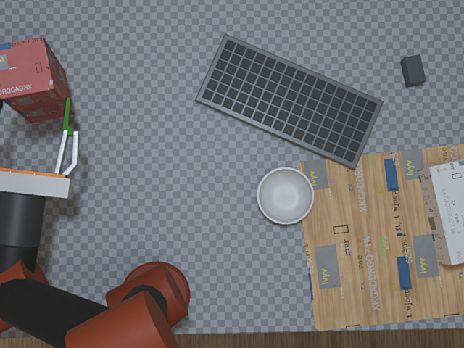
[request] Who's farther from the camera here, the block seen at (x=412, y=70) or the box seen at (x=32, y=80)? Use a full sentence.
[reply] Between the block seen at (x=412, y=70) and the box seen at (x=32, y=80), the object deeper in the scene is the block.
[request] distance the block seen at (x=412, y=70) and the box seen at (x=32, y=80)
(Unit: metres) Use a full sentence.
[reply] The Euclidean distance from the block seen at (x=412, y=70) to the box seen at (x=32, y=80) measures 0.625 metres.
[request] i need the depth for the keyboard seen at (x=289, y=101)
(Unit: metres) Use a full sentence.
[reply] The camera sees the keyboard seen at (x=289, y=101) at a depth of 1.073 metres.
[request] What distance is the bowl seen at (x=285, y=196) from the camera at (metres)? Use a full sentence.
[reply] The estimated depth of the bowl seen at (x=285, y=196) from the camera is 1.071 metres.
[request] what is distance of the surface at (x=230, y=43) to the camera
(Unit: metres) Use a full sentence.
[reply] The range from the camera to the surface at (x=230, y=43) is 1.081 metres.
